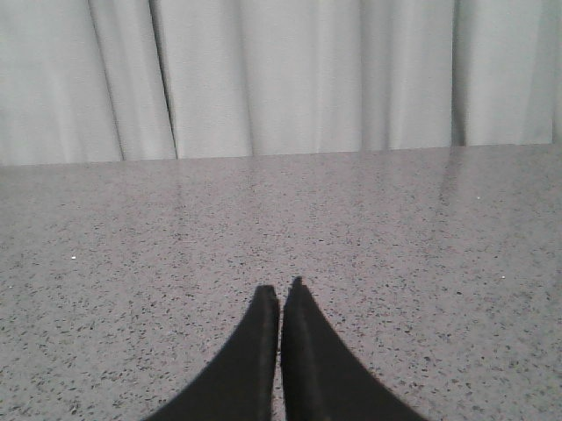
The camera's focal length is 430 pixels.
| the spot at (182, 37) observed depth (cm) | 54.3 |
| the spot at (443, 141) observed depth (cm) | 63.8 |
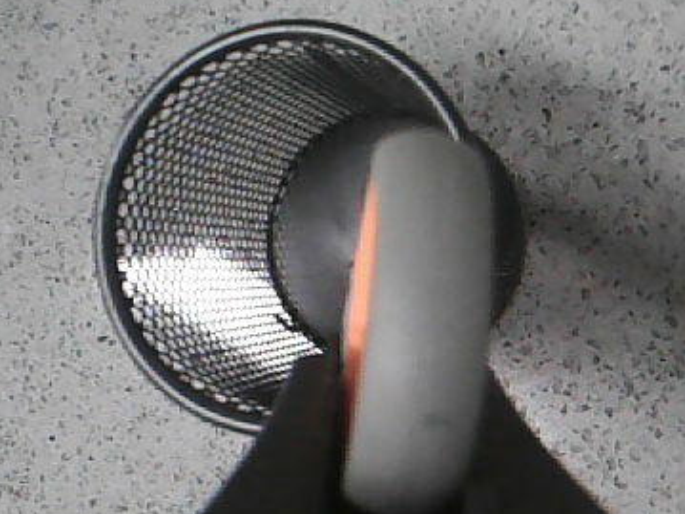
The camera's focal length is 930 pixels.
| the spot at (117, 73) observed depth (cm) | 32.2 |
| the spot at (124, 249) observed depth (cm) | 21.8 |
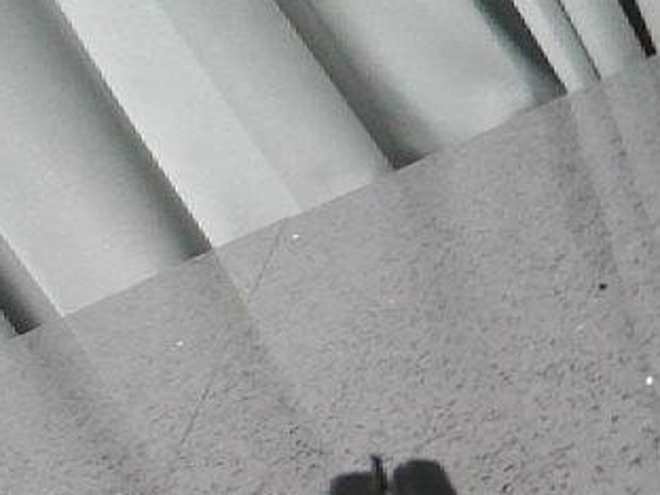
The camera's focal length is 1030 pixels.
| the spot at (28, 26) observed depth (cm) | 64.9 |
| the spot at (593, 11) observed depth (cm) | 58.8 |
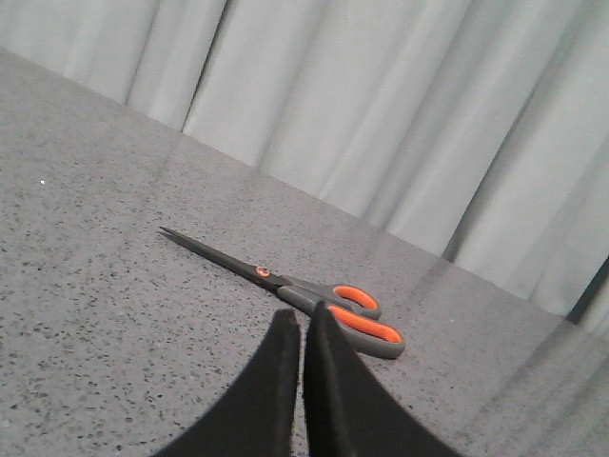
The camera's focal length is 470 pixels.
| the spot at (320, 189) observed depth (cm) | 62.7 |
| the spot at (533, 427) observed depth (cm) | 36.5 |
